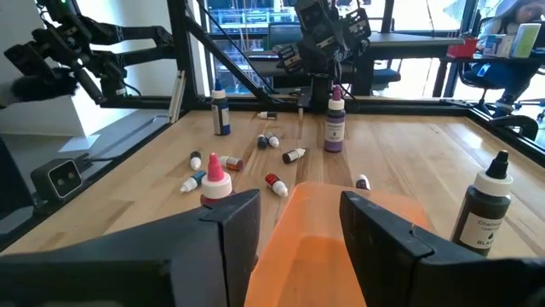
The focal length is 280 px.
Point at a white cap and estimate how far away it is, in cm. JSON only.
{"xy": [216, 188], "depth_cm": 25.0}
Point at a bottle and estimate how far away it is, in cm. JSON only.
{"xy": [487, 200], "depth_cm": 21.7}
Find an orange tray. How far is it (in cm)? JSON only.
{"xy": [303, 275], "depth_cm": 27.3}
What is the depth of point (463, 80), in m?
2.93
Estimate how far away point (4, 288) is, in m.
0.04
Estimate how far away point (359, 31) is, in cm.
53.6
